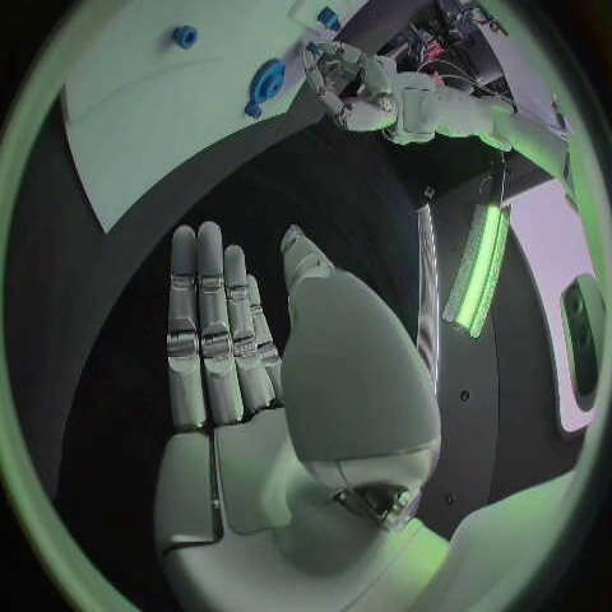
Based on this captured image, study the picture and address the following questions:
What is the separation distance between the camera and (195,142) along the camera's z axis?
152 mm

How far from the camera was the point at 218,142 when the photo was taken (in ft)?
0.64

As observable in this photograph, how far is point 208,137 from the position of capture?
0.17m
